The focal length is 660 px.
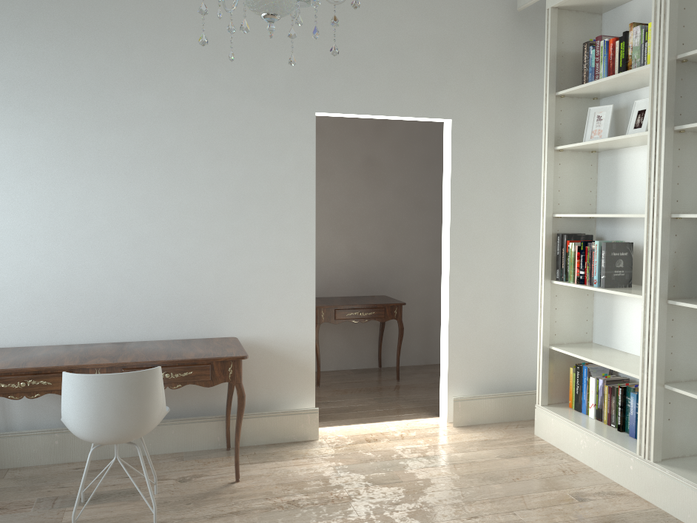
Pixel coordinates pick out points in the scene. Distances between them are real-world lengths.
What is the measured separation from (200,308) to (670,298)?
2.53 m

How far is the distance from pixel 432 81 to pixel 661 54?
4.85 ft

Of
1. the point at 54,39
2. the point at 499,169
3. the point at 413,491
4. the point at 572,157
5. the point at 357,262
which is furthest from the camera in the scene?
the point at 357,262

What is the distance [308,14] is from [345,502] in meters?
2.76

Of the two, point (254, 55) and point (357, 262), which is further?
point (357, 262)

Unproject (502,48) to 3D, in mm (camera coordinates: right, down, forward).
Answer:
(1016, -1403, 4301)

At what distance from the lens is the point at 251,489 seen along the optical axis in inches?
130

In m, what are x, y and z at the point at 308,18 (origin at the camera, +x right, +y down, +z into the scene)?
(-0.24, -1.46, 3.94)

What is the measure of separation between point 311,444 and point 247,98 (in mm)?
2100

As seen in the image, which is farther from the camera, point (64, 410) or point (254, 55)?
point (254, 55)

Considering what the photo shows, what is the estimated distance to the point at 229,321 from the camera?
394 cm

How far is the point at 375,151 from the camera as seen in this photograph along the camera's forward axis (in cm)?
580

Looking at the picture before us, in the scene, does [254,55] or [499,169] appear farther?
[499,169]

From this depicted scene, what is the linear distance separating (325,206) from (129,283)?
2300 millimetres

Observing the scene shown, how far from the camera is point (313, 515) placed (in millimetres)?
3025

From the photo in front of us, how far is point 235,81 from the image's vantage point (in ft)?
12.6

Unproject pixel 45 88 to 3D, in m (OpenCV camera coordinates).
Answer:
(-1.64, -0.94, 3.57)

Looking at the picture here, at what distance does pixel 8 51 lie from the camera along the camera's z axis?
3513mm

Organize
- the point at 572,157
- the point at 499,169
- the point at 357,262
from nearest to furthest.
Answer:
the point at 572,157 → the point at 499,169 → the point at 357,262

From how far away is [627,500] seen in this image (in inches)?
125

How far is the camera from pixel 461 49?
166 inches

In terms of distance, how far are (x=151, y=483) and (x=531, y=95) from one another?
333 cm

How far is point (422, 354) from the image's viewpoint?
6061mm
